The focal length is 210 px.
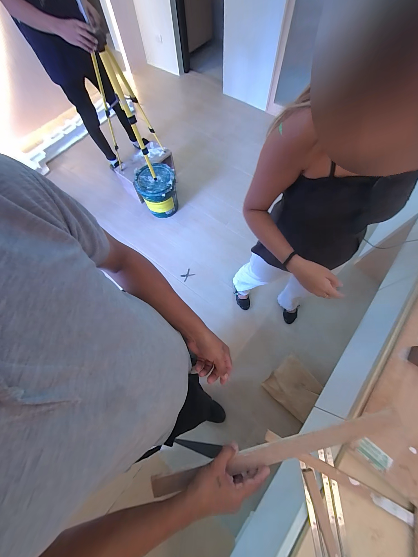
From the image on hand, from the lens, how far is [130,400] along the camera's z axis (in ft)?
0.869

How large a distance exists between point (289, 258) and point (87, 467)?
19.67 inches

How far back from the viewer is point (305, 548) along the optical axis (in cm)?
51.8

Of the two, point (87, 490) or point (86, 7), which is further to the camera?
point (86, 7)

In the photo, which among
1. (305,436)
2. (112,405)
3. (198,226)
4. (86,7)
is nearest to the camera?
(112,405)

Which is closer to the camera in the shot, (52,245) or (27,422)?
(27,422)

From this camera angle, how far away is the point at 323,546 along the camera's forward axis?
1.507 feet

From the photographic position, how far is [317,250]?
0.657m

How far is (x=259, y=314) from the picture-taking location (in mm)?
1451

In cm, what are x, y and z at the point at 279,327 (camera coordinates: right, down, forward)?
(47.5, 33.3, 141.8)

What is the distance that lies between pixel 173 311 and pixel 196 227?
1.429m

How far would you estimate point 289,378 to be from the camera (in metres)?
1.251

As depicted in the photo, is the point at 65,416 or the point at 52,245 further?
the point at 52,245

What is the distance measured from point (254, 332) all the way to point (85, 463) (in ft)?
4.212

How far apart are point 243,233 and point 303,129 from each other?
133.5cm

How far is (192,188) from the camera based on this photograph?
195.8 cm

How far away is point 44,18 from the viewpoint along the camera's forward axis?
95.6cm

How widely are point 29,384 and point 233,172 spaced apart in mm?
2112

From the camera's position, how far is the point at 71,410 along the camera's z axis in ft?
0.643

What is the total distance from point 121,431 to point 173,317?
0.248 metres

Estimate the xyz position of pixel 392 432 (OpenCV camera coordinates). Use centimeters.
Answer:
(44.9, 37.5, 51.3)

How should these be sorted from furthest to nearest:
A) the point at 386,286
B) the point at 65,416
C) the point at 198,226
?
the point at 198,226 → the point at 386,286 → the point at 65,416

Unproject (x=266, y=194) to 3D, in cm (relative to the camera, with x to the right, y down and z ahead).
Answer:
(14.4, -21.1, 52.5)
